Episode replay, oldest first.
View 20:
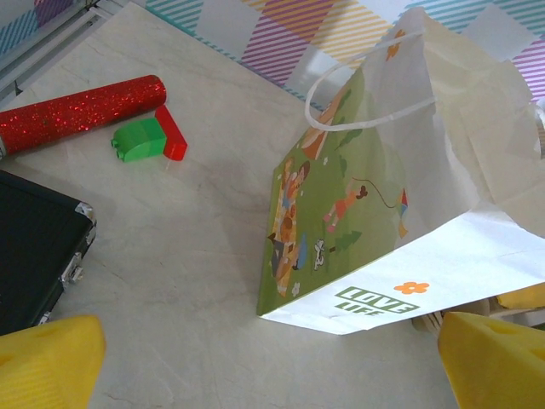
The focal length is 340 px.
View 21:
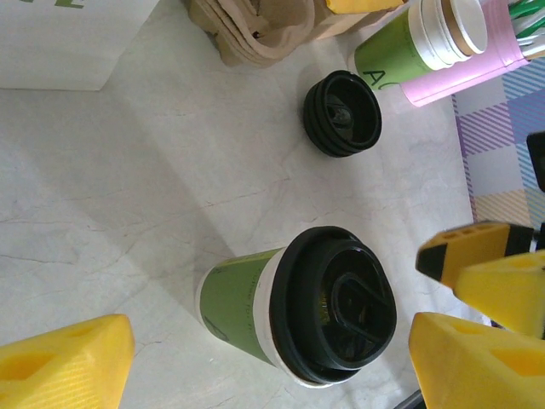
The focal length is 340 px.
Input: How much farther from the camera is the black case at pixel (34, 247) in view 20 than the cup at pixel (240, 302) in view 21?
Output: 4.4 cm
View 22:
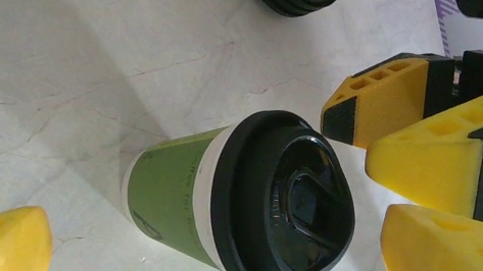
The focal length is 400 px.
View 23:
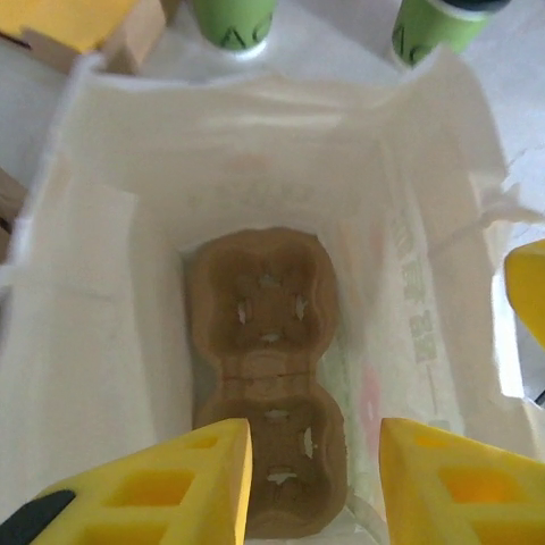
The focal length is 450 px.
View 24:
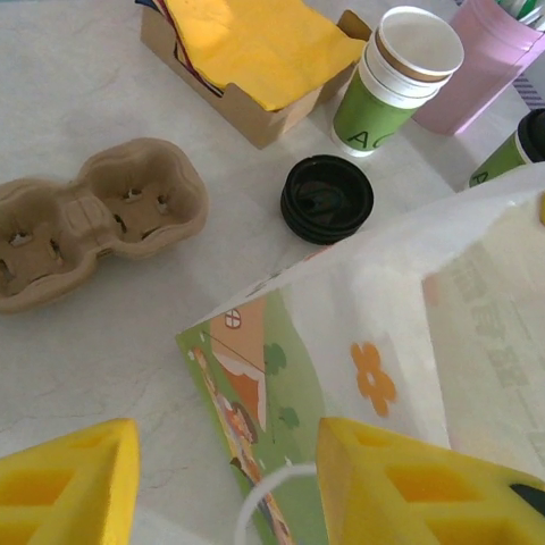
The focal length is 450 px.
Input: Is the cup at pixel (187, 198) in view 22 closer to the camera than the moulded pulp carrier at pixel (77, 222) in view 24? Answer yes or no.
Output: yes
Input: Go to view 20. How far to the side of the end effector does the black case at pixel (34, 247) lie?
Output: left: 17.4 cm
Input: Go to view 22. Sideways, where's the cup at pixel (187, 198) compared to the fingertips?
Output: left: 1.2 cm
